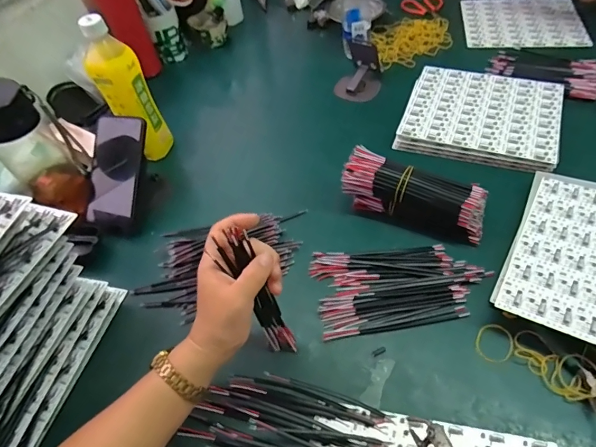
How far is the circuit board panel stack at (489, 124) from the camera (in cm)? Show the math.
Endpoints: (404, 110), (560, 132)
Actual span ≈ 26.8 cm
Apparent span = √((560 − 404)² + (132 − 110)²) = 158 px
Focal length ≈ 410 px
Depth = focal length × actual span ÷ apparent span = 410 × 26.8 ÷ 158 = 69.5 cm
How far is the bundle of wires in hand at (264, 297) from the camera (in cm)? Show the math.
Endpoints: (225, 232), (279, 351)
Actual span ≈ 13.6 cm
Apparent span = √((279 − 225)² + (351 − 232)²) = 131 px
Depth = focal length × actual span ÷ apparent span = 410 × 13.6 ÷ 131 = 42.6 cm
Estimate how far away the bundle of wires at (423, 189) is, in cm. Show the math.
Endpoints: (342, 171), (483, 220)
Actual span ≈ 20.3 cm
Apparent span = √((483 − 342)² + (220 − 171)²) = 149 px
Depth = focal length × actual span ÷ apparent span = 410 × 20.3 ÷ 149 = 55.9 cm
